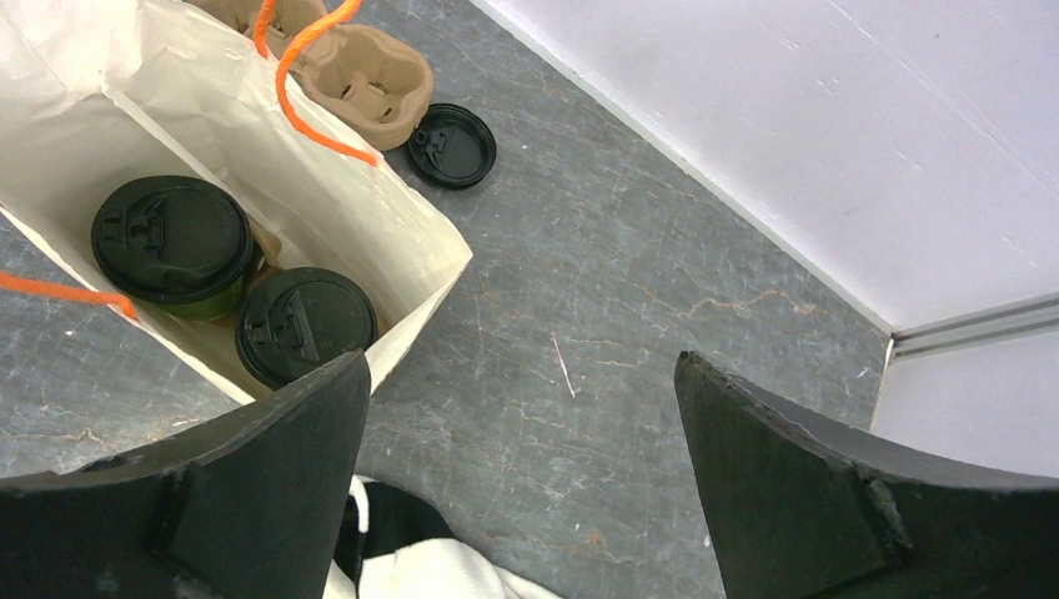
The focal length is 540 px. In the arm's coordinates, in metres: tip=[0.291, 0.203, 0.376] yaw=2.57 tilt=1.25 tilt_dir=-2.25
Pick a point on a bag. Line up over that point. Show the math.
Bag: at (137, 90)
Spot straight below the gripper: (395, 452)
Offset right in the image ≈ -0.171 m
Offset up in the image ≈ 0.170 m
Image right, in the arm's axes = (cos(yaw), sin(yaw)) = (cos(2.57), sin(2.57)) = (-0.841, 0.541)
Image up, in the arm's axes = (-sin(yaw), cos(yaw)) = (-0.541, -0.841)
Move = offset right × image right + offset up × image up = -0.171 × (-0.841, 0.541) + 0.170 × (-0.541, -0.841) = (0.052, -0.235) m
Target = tip + move = (0.291, 0.203) + (0.052, -0.235) = (0.343, -0.032) m
Length of the move = √(0.052² + (-0.235)²) = 0.241 m
Lined up before moving (within 0.02 m)? 0.241 ≥ 0.02, so no
